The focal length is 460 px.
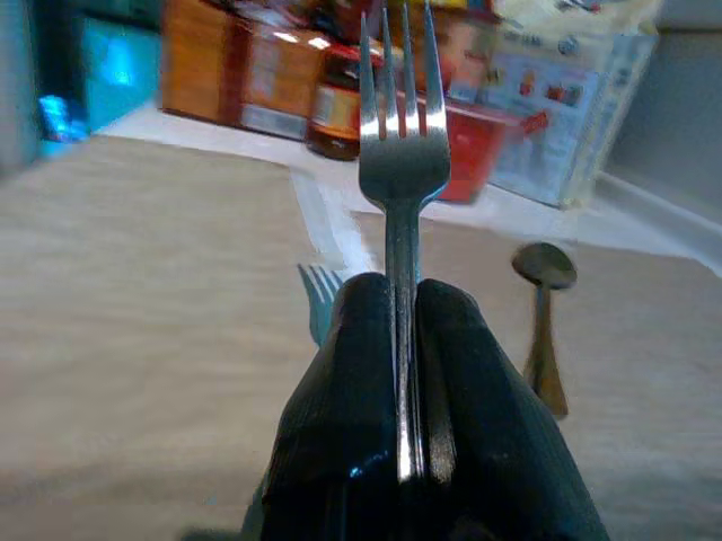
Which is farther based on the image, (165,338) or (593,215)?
(593,215)

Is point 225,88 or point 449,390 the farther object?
point 225,88

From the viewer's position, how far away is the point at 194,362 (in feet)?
0.543

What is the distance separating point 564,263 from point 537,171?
0.200 m

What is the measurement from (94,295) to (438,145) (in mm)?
149

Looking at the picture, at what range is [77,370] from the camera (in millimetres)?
150

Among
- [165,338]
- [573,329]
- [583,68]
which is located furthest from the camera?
[583,68]

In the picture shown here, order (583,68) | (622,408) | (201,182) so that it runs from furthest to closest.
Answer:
(583,68), (201,182), (622,408)

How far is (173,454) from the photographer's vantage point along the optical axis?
0.132 m

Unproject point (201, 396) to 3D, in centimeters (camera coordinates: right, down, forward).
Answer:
(-5.4, 4.2, 15.2)

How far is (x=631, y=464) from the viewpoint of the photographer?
0.174m

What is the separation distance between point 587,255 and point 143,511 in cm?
35.9

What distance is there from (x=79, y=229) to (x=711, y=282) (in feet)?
1.521

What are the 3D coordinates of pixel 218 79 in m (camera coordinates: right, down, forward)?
(-0.152, -0.202, 0.480)

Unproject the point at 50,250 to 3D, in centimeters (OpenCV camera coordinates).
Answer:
(-14.1, -0.9, 20.5)

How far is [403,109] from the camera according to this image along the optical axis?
0.437ft

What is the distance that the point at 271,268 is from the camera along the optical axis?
23.8cm

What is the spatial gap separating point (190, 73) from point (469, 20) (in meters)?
0.287

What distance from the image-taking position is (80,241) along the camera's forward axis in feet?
0.715

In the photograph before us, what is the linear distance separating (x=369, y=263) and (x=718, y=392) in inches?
7.62

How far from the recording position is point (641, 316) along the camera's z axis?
0.290m

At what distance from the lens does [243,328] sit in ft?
0.621

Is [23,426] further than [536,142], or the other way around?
[536,142]
